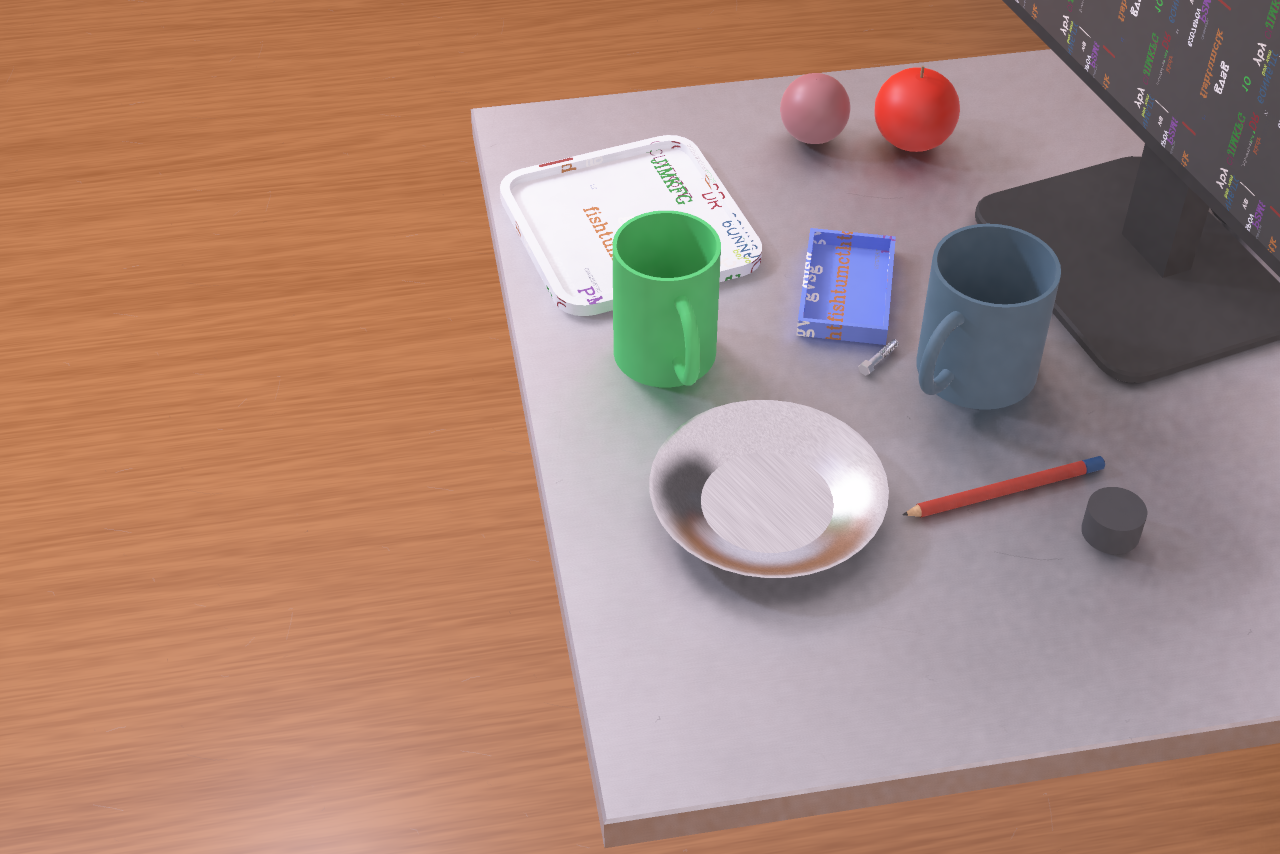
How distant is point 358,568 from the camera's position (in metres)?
2.08

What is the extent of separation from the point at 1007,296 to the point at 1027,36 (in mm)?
1715

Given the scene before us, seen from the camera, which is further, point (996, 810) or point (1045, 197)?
point (996, 810)

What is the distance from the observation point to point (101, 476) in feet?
7.16

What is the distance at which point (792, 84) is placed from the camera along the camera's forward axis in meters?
1.42

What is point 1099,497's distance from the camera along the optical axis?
1.15m

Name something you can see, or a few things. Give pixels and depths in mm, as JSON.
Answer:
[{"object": "cap", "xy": [1114, 520], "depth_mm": 1133}, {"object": "tray", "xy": [605, 195], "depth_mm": 1393}]

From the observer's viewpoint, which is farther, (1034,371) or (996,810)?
(996,810)

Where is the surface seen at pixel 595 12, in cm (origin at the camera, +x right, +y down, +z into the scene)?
(-7.3, -67.9, 289.5)

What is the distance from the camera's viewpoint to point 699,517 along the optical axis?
1.16 m

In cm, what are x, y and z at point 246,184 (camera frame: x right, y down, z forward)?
(-57.5, -35.4, 258.2)

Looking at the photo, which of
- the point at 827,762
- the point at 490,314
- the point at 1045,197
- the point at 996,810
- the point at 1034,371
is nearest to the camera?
the point at 827,762

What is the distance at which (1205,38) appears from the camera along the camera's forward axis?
117.4 cm

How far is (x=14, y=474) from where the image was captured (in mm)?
2184

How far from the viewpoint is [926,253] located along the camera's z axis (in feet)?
4.43

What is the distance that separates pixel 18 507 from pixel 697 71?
1.24 meters

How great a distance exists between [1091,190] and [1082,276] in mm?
105

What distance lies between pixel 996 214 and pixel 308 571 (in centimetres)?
103.0
